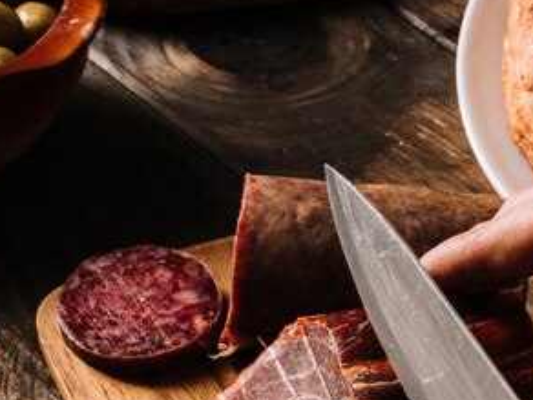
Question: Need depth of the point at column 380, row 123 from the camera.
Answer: Approx. 98.2 centimetres.

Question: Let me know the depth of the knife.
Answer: Approx. 73.4 centimetres.

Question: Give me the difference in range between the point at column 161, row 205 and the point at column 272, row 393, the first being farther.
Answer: Approx. 14.1 centimetres.

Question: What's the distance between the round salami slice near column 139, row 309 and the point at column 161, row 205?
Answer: Approx. 9.1 centimetres.

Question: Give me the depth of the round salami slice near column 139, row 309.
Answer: Approx. 85.2 centimetres.

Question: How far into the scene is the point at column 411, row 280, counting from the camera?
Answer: Approx. 75.5 centimetres.

